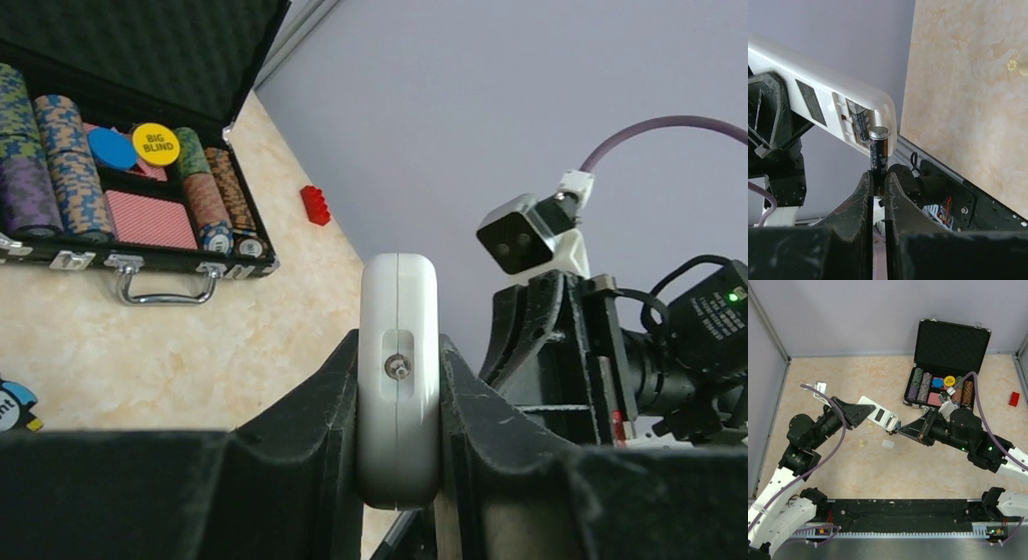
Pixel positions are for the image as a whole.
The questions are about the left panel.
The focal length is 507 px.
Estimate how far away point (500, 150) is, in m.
0.800
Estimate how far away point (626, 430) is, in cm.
25.6
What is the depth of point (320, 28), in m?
0.890
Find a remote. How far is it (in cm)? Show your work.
Position in the image: (400, 338)
Endpoints: (398, 253), (398, 509)
Size in pixels = 509 - 253 = 256 px
True size ≈ 5.3 cm
Depth = focal length · true size / size in pixels = 507 · 5.3 / 256 = 10.5 cm
